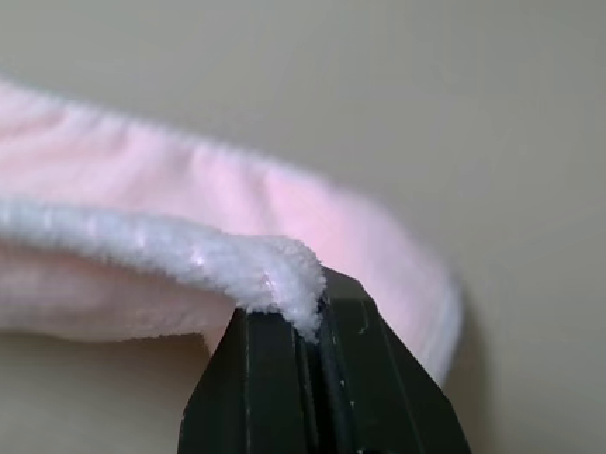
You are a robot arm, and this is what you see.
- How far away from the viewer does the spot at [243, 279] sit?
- 0.077m
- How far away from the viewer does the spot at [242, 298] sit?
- 0.076m
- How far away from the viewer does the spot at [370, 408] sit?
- 0.063m
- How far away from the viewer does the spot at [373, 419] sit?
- 0.062m
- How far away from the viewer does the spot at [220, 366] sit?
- 0.068m
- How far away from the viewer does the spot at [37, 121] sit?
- 0.251m
